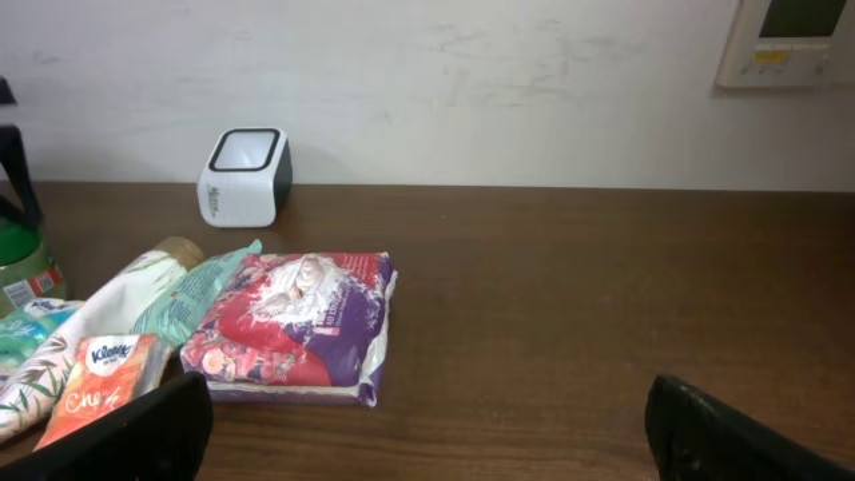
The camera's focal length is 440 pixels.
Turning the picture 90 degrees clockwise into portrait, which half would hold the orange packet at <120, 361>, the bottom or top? top
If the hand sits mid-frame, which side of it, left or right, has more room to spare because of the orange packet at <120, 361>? right
